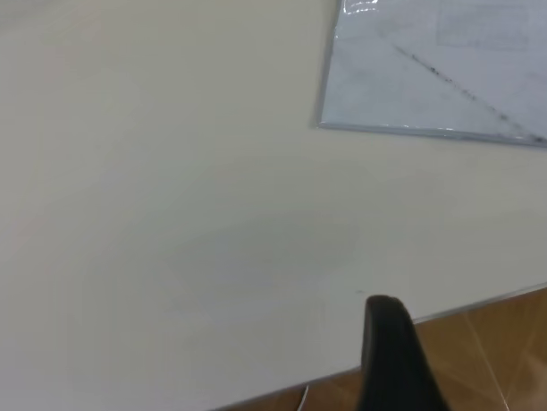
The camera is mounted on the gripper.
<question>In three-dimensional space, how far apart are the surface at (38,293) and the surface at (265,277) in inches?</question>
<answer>About 8 inches.</answer>
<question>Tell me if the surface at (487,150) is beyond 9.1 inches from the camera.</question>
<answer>Yes.</answer>
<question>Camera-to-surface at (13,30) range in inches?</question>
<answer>About 25 inches.</answer>
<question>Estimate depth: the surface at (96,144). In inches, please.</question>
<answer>About 22 inches.</answer>
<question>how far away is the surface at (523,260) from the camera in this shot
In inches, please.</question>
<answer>About 19 inches.</answer>
